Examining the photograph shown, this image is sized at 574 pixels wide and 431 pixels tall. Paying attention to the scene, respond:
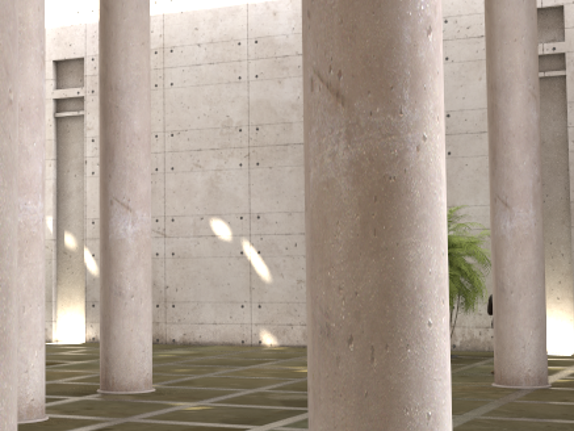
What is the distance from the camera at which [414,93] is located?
250 inches

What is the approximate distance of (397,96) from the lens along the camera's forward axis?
20.7 feet

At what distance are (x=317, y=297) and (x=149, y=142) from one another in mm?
11628

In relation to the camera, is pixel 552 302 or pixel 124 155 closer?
pixel 124 155

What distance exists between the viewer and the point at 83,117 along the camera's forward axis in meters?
30.1

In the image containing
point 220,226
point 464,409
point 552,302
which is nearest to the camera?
point 464,409

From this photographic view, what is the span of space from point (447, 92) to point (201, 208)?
21.7 feet

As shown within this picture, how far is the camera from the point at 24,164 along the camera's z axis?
14116 millimetres

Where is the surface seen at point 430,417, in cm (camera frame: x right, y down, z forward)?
(76, 108, 631)

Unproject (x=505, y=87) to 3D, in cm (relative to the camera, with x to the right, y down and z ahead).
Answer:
(334, -197, 1806)

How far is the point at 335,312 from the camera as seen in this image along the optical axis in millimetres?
6340

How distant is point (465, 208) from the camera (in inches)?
1014

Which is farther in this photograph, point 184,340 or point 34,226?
point 184,340

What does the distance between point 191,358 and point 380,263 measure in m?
18.3

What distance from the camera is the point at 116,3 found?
17.6 metres

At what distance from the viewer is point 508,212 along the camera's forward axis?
58.9 ft

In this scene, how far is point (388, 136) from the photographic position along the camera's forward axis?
6302 mm

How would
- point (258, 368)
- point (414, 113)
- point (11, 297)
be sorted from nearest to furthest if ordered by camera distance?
point (11, 297)
point (414, 113)
point (258, 368)

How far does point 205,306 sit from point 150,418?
1387 cm

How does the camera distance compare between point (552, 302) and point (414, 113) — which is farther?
point (552, 302)

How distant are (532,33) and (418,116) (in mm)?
12384

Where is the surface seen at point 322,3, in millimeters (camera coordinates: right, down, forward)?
(196, -1178, 6457)

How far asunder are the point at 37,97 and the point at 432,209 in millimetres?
8913
